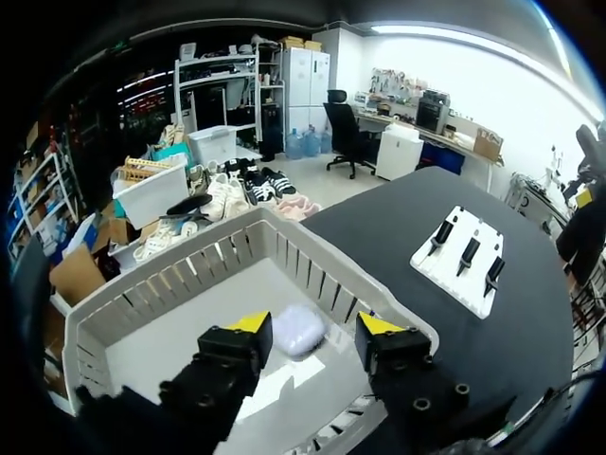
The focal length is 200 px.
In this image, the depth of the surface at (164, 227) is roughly 60.1 cm.
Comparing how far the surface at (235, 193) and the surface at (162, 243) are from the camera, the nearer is the surface at (162, 243).
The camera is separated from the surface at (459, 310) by 21.5 cm.
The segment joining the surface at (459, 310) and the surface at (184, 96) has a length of 325.5 cm.
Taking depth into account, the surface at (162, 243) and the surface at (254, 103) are 279.3 cm apart.
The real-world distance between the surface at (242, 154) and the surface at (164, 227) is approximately 92.8 cm.
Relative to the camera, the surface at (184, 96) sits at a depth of 174.3 cm.
